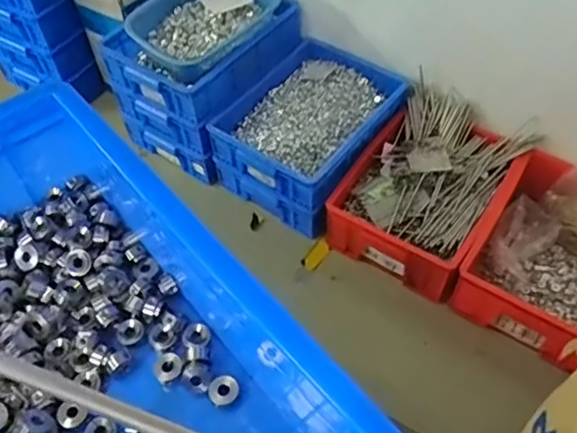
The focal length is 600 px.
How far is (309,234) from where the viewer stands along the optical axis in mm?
1476

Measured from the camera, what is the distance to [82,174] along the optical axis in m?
0.507

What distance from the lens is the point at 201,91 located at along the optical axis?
4.784ft

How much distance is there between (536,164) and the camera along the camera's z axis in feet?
4.643

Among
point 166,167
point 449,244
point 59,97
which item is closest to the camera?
point 59,97

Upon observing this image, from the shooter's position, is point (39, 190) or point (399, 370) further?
point (399, 370)

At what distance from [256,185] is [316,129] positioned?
0.660 feet

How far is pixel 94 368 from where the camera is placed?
1.334 feet

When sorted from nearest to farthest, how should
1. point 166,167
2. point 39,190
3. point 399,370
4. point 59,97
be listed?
point 59,97
point 39,190
point 399,370
point 166,167

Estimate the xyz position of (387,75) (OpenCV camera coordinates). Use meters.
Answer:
(0.261, -0.369, 1.572)

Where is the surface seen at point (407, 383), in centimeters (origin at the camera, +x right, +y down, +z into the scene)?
(27.8, 39.0, 140.4)

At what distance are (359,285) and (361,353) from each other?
17.5 cm

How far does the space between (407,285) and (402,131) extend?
444 millimetres

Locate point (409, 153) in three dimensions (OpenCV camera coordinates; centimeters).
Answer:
(29.7, -15.5, 146.7)

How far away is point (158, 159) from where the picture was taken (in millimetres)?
1658

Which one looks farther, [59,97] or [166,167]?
[166,167]

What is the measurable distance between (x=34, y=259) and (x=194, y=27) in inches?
47.02

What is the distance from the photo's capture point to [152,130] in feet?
5.208

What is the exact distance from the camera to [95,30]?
162.7 centimetres

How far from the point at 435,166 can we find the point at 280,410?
1131 millimetres

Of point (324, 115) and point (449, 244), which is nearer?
point (449, 244)

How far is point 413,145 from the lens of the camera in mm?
1468

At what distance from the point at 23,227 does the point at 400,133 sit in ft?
4.064
